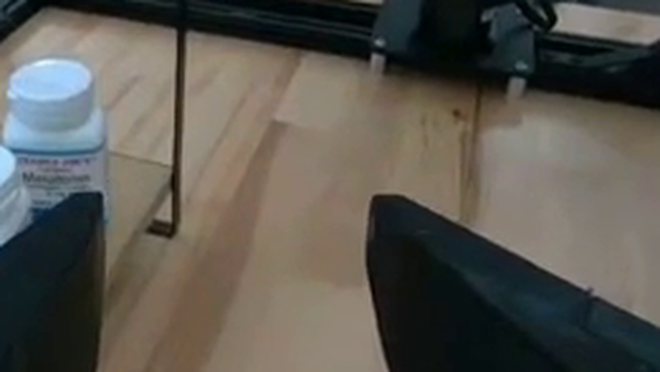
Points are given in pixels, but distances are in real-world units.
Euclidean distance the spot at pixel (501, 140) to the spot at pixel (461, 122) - 0.032m
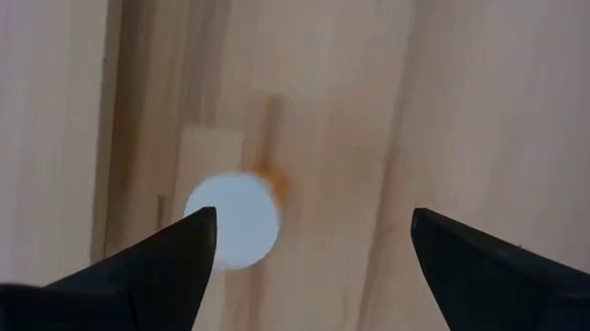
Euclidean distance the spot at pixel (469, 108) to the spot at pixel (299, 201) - 0.122m
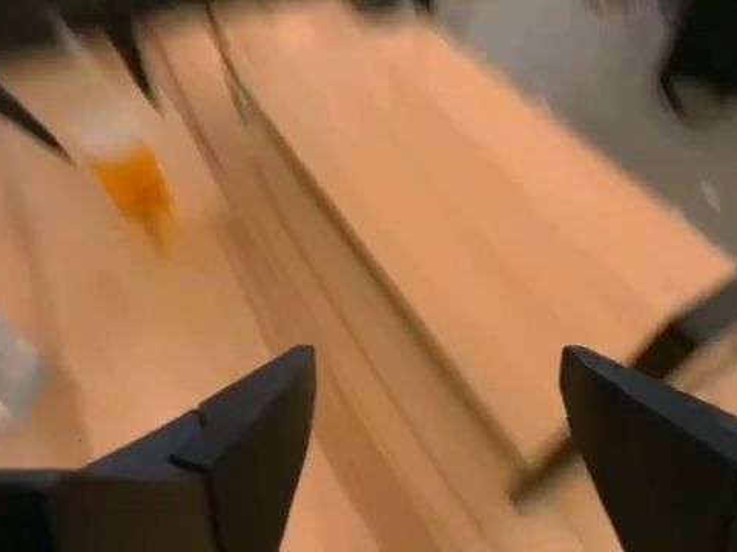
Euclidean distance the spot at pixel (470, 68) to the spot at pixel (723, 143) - 1.757m
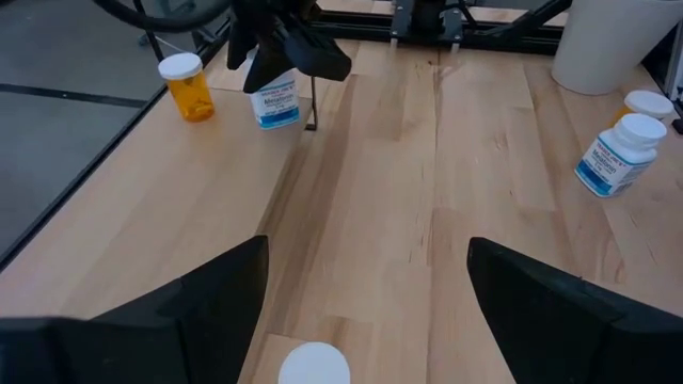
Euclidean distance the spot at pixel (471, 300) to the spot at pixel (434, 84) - 0.353m
